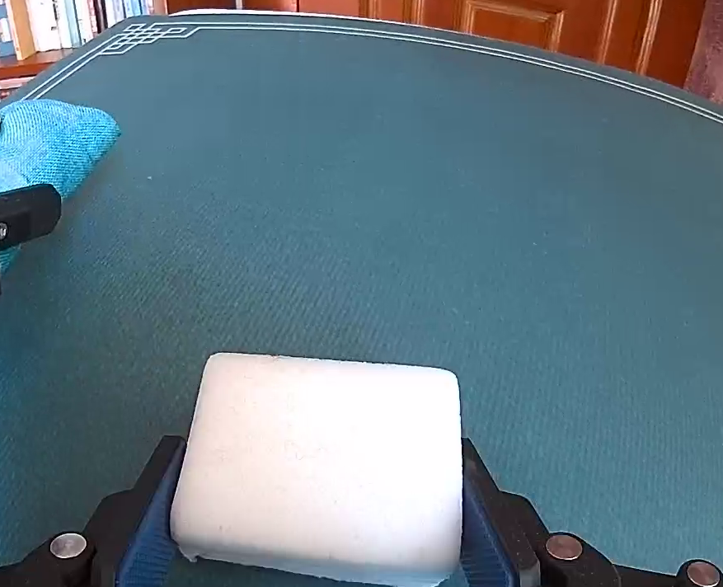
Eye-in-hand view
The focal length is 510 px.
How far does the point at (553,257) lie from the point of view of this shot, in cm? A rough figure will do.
Roughly 19 centimeters.
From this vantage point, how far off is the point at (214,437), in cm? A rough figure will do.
It's 10 centimeters away.
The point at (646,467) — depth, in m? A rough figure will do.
It's roughly 0.13 meters from the lens.
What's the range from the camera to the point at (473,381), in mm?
Estimated at 151 millimeters.
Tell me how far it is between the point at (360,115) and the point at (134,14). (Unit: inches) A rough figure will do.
It comes to 30 inches.
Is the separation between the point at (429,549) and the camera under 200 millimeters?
Yes.
